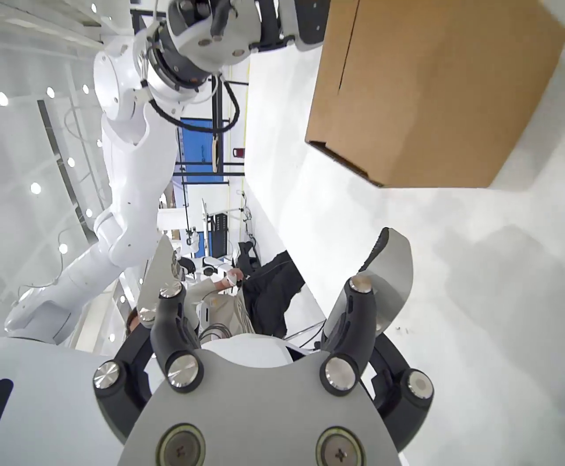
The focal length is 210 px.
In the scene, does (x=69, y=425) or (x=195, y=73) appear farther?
(x=69, y=425)

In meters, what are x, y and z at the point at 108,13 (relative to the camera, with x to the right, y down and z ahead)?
(-2.936, -3.768, 3.473)

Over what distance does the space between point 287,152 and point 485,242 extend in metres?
0.30

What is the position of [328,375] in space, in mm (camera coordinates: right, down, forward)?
(15, 40, 53)

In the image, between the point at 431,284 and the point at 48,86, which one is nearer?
the point at 431,284

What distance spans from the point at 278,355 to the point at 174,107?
0.43 meters

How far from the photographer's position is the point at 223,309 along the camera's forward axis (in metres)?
1.22

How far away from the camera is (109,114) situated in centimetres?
25.1

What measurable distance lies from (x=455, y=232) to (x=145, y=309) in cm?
17.4

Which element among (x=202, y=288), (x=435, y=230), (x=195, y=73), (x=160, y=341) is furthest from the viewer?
(x=202, y=288)

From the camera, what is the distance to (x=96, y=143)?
444.0 centimetres

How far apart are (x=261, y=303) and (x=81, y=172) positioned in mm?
5145

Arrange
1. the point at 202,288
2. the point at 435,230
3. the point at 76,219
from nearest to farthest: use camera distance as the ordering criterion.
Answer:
the point at 435,230 < the point at 202,288 < the point at 76,219

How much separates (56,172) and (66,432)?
5137 mm

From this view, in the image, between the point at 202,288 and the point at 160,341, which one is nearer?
the point at 160,341

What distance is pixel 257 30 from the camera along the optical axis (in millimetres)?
178

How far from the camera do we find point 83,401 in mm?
284

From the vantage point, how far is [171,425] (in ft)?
0.15

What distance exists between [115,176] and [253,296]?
3.226 ft

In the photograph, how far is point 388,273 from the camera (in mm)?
81

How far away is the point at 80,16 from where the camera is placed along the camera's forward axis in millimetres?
3230

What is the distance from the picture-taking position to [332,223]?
10.11 inches

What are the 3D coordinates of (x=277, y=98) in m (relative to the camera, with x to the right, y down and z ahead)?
(0.010, -0.222, 0.380)
